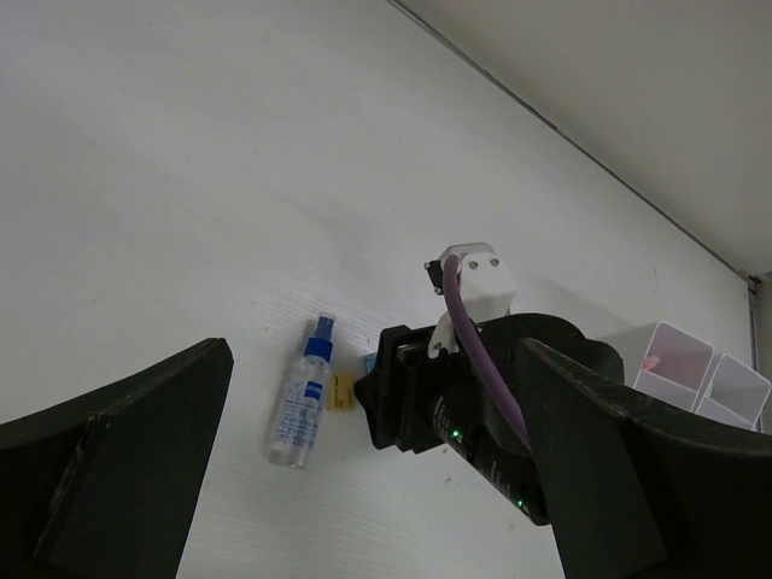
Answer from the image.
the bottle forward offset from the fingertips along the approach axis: 3.3 inches
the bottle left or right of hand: Left
